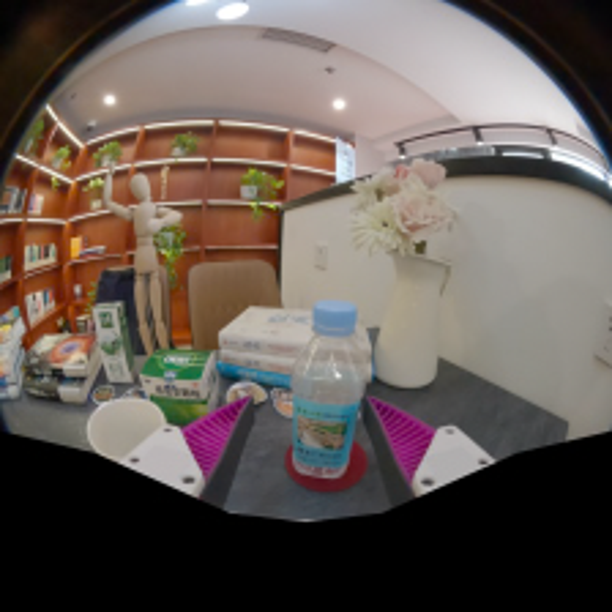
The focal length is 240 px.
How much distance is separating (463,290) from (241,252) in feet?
7.13

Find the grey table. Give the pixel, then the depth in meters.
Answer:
[465, 405], 0.281 meters

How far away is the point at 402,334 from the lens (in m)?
0.34

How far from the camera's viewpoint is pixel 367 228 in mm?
308

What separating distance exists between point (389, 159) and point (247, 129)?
1.76m

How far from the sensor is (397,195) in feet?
0.98

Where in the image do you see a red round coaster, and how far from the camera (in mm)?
[326,484], 180 mm

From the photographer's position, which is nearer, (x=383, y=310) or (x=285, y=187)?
(x=383, y=310)

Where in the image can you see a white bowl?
(124, 424)

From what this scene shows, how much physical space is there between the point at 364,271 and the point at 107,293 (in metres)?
1.00

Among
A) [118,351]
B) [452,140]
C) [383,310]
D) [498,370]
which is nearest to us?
[118,351]

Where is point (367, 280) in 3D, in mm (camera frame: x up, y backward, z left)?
(72, -684, -176)

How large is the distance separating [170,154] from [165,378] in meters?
2.48

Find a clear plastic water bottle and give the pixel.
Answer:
(329, 389)

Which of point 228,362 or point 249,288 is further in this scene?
point 249,288

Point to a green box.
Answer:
[176,378]

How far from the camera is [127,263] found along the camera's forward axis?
1786 mm

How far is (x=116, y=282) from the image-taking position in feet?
2.42

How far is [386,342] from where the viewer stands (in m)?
0.36

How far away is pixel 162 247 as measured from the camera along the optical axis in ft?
5.74

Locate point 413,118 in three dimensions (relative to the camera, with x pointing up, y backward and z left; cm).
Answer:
(192.7, -168.7, -110.3)

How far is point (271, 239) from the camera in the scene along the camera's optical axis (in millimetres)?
2378

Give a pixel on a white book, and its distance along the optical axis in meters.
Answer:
(266, 342), 0.342 meters
